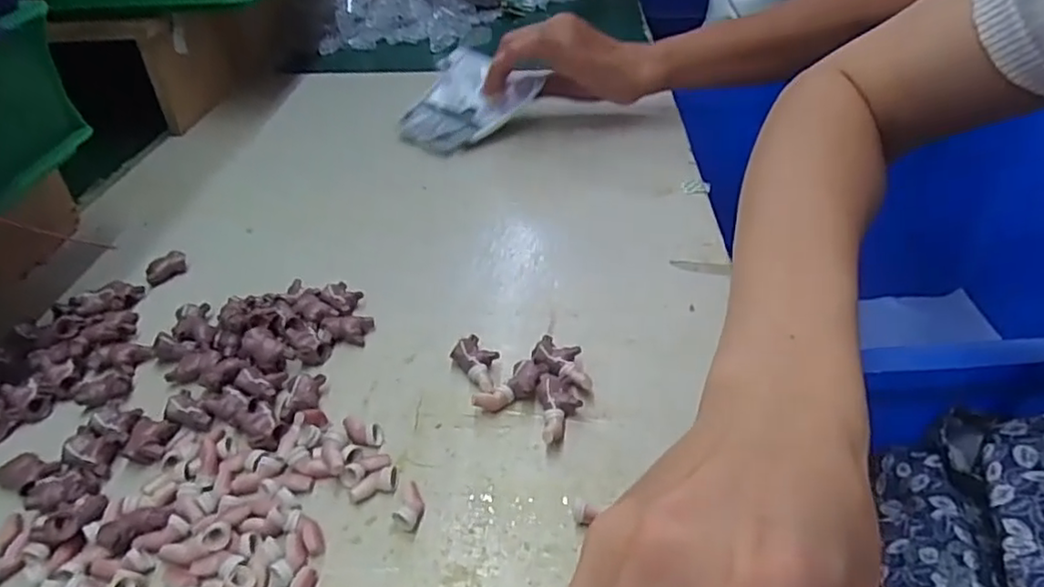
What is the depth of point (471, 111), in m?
0.55
